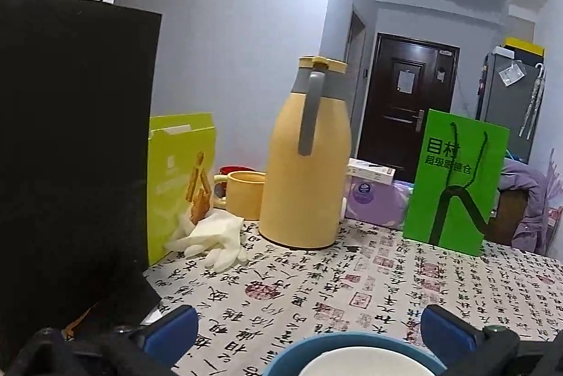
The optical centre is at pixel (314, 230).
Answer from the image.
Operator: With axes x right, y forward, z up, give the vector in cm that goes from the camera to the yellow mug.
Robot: (-13.1, 67.1, 5.3)
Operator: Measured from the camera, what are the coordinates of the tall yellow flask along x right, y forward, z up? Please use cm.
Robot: (-0.3, 54.5, 8.3)
